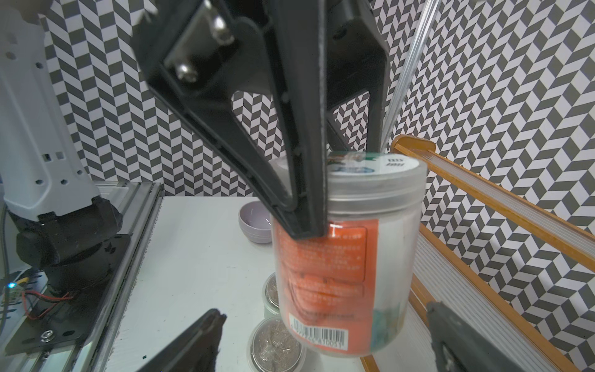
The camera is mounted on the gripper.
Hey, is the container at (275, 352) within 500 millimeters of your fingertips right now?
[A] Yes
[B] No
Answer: [A] Yes
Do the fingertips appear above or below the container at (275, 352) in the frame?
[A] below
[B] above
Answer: [B] above
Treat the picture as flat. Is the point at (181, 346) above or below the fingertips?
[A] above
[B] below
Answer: [B] below
